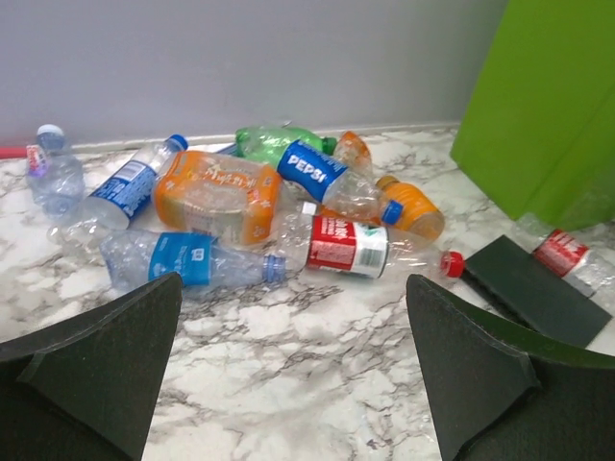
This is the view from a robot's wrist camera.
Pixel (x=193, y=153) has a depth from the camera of 48.8 cm.
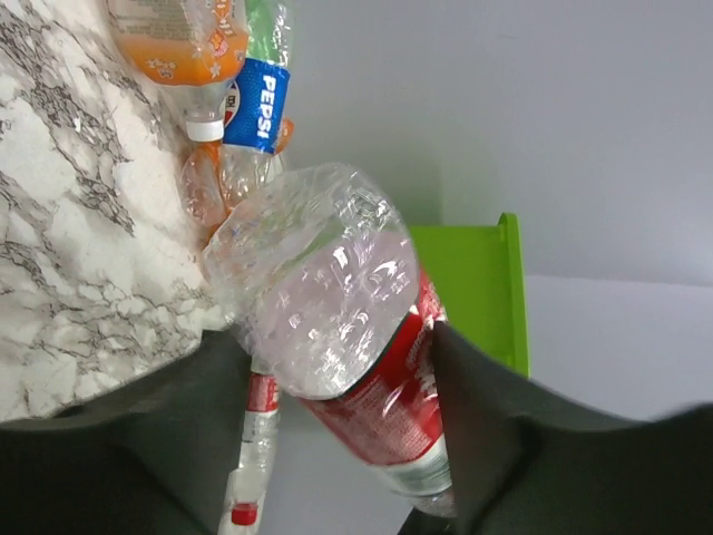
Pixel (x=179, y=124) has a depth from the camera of 39.5 cm.
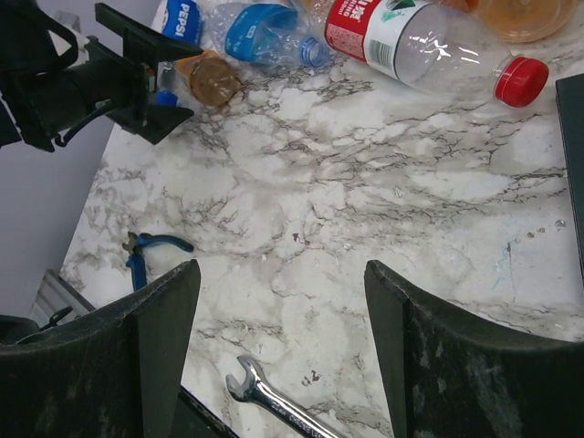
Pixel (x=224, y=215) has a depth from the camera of 44.8 cm.
